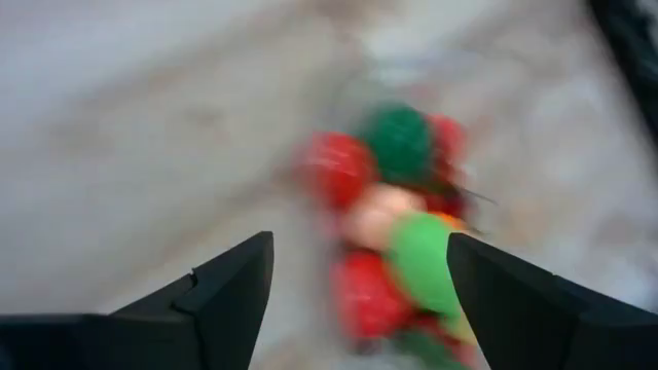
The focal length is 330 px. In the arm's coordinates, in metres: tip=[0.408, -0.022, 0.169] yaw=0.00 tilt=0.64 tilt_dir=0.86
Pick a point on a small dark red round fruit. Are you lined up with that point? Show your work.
Small dark red round fruit: pixel (375, 309)
Spot straight below the gripper: (254, 237)
Error right in the image ~ 0.077 m
Error up in the image ~ -0.051 m
Image right, in the arm's axes = (cos(yaw), sin(yaw)) = (cos(0.00), sin(0.00)) = (1.000, 0.000)
Image up, in the arm's axes = (-sin(yaw), cos(yaw)) = (0.000, 1.000)
Move = error right * image right + error up * image up = 0.077 * (1.000, 0.000) + (-0.051) * (0.000, 1.000) = (0.077, -0.051) m
Target = tip + move = (0.408, -0.022) + (0.077, -0.051) = (0.485, -0.073) m
Distance to move = sqrt(0.077**2 + (-0.051)**2) = 0.092 m
Lined up (within 0.02 m)? 0.092 >= 0.02, so no
